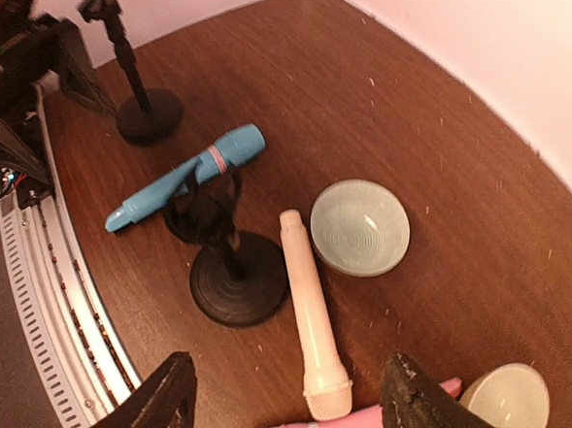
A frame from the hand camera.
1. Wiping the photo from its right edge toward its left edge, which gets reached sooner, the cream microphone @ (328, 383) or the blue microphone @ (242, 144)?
the cream microphone
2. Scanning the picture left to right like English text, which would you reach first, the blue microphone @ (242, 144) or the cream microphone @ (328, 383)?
the blue microphone
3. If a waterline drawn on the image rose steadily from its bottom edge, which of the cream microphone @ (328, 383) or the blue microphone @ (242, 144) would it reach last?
the blue microphone
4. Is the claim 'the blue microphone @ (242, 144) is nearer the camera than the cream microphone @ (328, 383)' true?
no
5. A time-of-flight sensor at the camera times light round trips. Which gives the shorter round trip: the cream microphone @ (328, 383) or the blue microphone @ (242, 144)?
the cream microphone
